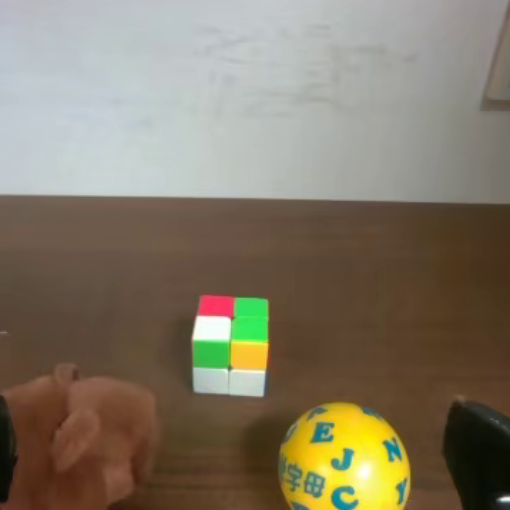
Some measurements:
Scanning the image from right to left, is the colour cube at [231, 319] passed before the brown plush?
Yes.
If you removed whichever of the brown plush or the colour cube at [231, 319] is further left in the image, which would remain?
The colour cube.
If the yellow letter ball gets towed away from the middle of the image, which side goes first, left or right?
Right.
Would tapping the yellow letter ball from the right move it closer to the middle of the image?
Yes.
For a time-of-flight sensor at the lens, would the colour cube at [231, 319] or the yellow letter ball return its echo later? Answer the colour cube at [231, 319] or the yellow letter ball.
The colour cube.
